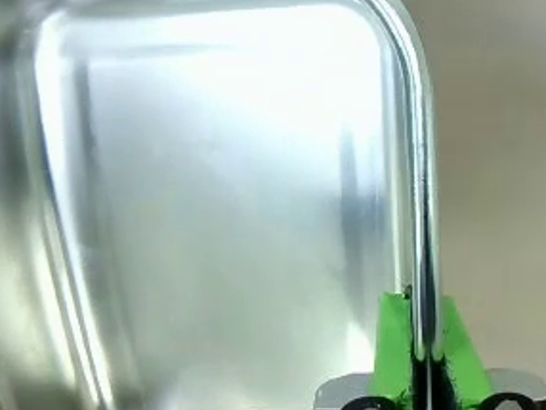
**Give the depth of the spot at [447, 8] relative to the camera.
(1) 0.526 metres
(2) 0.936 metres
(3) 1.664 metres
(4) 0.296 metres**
(4) 0.296 metres

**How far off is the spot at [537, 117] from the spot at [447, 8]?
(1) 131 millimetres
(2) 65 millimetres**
(2) 65 millimetres

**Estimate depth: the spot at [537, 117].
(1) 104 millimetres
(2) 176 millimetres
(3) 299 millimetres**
(3) 299 millimetres

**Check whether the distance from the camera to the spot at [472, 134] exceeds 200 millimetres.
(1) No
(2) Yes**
(2) Yes

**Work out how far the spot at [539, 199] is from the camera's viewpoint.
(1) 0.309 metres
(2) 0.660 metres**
(1) 0.309 metres

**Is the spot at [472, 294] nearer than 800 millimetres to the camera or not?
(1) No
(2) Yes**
(2) Yes

